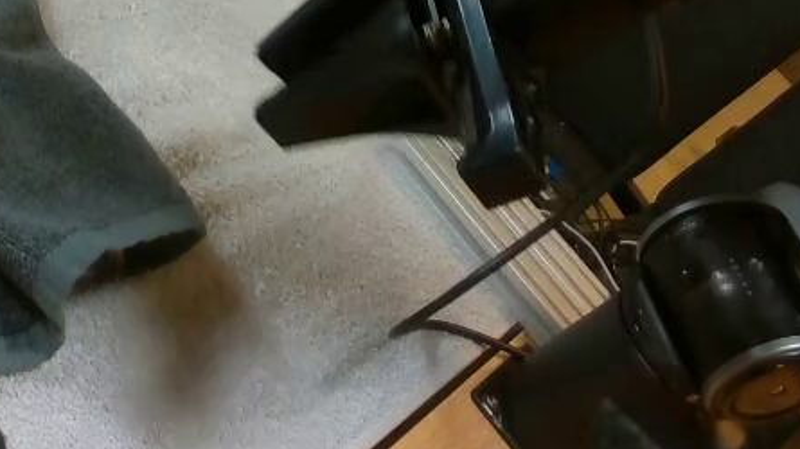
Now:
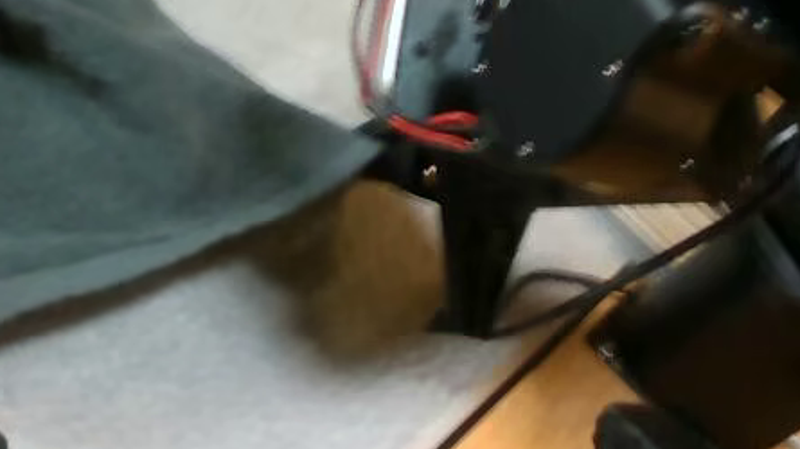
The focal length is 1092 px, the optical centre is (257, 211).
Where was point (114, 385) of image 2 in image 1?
[3, 411]
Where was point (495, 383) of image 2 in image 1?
[383, 432]
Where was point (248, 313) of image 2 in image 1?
[147, 348]
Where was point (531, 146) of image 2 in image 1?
moved
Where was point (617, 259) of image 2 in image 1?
[509, 320]
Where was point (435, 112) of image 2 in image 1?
moved
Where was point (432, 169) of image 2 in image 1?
moved
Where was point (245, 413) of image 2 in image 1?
out of view
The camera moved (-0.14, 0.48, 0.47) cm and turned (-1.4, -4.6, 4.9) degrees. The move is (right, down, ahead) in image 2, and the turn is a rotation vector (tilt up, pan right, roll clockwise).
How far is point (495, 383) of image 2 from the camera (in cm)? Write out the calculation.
In image 1: (383, 432)
Lens distortion: small
Without the rotation = (383, 432) rotated by (1.4, 4.6, -4.9) degrees = (490, 392)
Shift in y = 392 - 383 = 9 px, too small to triangulate
Depth ≈ 42.5 cm
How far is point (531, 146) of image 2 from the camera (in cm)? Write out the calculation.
In image 1: it moved, so can't triangulate
Depth ≈ 27.2 cm
